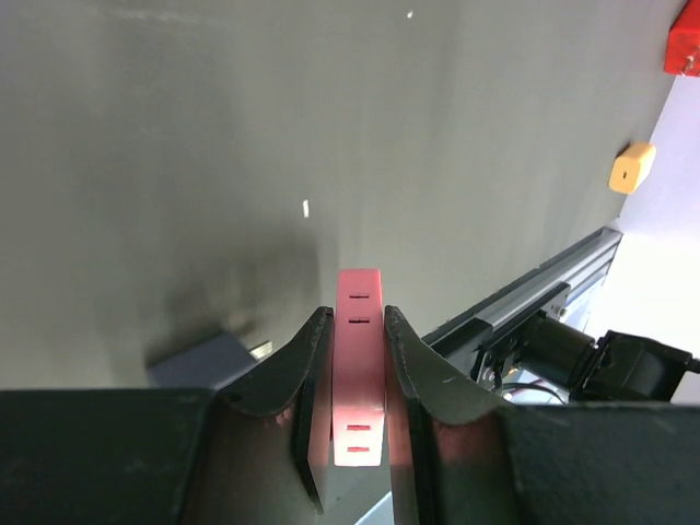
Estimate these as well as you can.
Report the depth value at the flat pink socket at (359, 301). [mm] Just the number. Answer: 149
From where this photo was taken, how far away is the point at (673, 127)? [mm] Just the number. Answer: 555
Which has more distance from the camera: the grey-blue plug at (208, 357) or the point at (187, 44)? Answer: grey-blue plug at (208, 357)
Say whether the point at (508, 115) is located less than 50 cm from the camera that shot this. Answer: yes
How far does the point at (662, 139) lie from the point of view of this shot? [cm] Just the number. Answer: 56.8
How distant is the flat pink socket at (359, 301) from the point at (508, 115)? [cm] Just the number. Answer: 18.0
